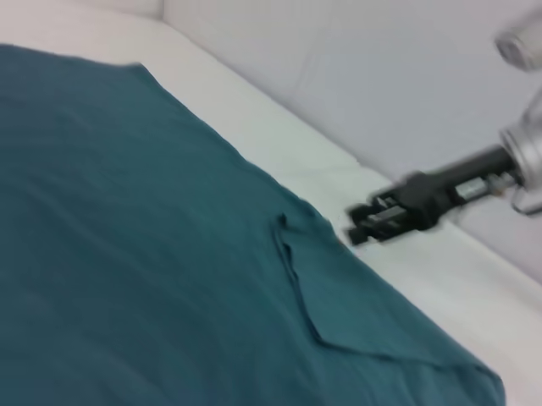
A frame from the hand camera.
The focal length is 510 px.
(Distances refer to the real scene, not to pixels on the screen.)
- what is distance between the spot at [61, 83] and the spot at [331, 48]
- 49.2 centimetres
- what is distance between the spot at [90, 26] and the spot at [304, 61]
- 38.4 centimetres
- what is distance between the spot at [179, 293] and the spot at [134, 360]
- 8.1 centimetres
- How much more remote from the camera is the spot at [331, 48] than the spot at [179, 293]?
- 53.9 centimetres
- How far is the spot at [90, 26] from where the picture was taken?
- 89.3 centimetres
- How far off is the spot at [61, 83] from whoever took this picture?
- 64.3 centimetres
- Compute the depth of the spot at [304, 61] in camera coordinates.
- 97.5 centimetres
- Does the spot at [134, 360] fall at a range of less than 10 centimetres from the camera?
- No
